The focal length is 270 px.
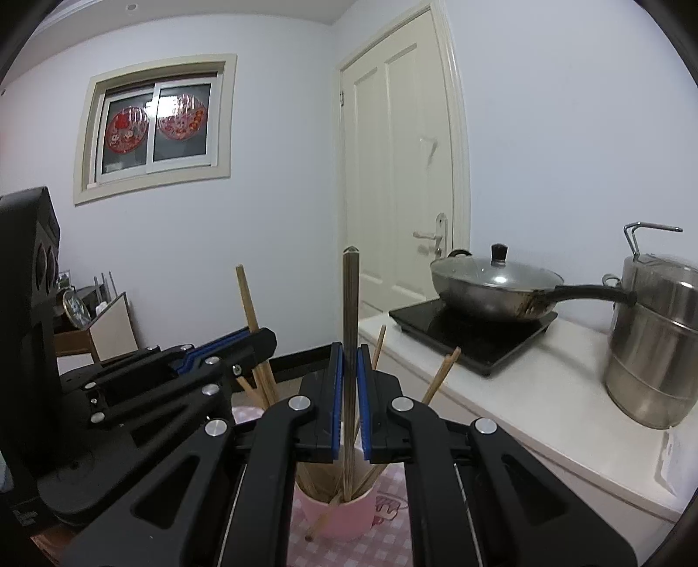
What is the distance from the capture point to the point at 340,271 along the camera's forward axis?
5.842ft

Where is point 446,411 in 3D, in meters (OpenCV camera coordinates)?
(0.165, 0.210, 0.390)

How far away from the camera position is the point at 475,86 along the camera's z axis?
2.162 ft

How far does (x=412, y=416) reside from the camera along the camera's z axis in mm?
73

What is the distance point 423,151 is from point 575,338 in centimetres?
85.9

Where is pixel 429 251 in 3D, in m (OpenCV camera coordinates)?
(0.331, -0.135, 1.042)

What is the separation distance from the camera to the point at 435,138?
888 millimetres

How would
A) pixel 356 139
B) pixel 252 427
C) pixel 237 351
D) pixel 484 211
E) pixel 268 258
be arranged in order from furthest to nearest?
1. pixel 268 258
2. pixel 356 139
3. pixel 484 211
4. pixel 237 351
5. pixel 252 427

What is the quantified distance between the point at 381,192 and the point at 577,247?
933mm

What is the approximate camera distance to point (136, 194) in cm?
110.5

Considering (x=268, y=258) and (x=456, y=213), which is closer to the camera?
(x=456, y=213)

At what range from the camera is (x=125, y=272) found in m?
1.152

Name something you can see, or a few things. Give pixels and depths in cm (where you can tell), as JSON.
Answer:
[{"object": "darker chopstick", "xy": [349, 305], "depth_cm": 10.8}, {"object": "pink cup", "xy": [344, 518]}]

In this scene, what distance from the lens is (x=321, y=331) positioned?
1.825m

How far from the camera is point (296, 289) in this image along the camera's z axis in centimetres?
167.3

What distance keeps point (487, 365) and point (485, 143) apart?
2.348ft

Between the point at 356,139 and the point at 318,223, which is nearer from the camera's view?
the point at 356,139

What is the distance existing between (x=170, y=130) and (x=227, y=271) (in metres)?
0.968
